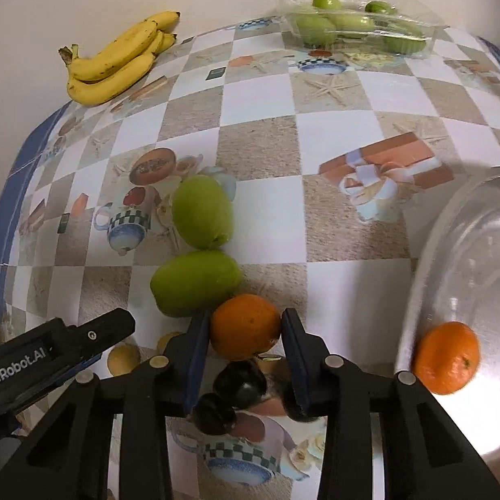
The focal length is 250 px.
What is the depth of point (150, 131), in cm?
22.8
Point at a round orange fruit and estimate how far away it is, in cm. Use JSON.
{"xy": [245, 327], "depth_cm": 11.0}
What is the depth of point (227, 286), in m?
0.135
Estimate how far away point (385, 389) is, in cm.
6.5
